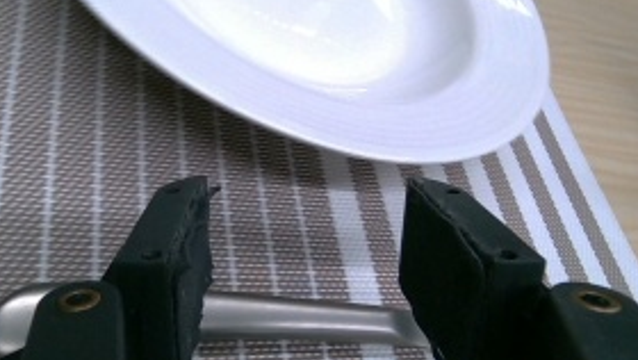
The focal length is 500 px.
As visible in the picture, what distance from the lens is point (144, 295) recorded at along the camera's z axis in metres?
0.07

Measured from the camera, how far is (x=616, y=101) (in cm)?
30.3

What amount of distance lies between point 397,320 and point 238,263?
0.169 ft

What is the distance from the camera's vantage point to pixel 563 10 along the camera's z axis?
339mm

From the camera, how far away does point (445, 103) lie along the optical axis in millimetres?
183

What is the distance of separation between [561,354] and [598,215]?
19.5 cm

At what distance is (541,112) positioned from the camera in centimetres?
26.2

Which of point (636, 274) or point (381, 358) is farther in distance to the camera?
point (636, 274)

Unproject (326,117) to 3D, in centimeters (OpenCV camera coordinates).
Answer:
(0.2, -1.8, 14.7)

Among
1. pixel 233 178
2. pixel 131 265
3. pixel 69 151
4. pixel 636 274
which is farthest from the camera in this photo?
pixel 636 274

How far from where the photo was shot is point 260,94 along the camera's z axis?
0.456ft

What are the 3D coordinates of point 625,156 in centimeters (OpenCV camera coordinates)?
(15.9, -1.2, 27.6)

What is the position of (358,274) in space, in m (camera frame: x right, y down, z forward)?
(0.012, 0.031, 0.162)

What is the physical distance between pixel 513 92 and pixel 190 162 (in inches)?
4.87

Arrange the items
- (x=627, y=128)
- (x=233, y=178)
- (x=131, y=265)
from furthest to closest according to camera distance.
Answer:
(x=627, y=128)
(x=233, y=178)
(x=131, y=265)

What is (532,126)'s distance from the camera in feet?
0.82

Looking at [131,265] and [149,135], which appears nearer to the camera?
[131,265]

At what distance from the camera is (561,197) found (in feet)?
0.76

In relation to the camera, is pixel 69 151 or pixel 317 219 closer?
pixel 69 151

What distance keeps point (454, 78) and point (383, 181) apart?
0.05 meters

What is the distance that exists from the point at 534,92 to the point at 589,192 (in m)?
0.07

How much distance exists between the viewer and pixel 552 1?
34.0 centimetres

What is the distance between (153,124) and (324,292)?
0.08 meters
